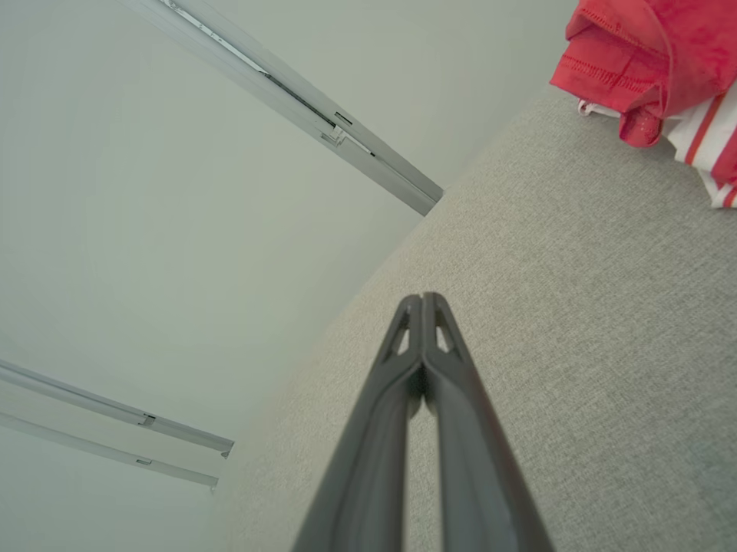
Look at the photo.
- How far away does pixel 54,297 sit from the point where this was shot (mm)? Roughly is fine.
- 952 mm
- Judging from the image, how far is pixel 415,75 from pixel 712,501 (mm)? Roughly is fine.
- 706 mm
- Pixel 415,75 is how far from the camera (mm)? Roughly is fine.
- 667 mm
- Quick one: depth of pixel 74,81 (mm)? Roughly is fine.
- 685 mm
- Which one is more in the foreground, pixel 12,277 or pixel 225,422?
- pixel 12,277
